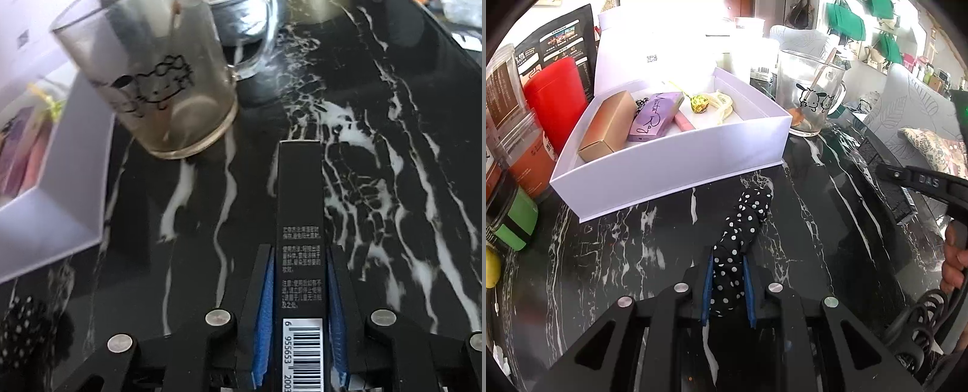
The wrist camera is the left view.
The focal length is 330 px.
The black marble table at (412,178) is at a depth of 14.3 cm.
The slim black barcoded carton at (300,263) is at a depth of 10.9 cm.
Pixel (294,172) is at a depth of 12.9 cm.
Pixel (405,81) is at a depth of 17.9 cm.
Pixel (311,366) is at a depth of 9.0 cm.
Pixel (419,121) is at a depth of 15.9 cm.
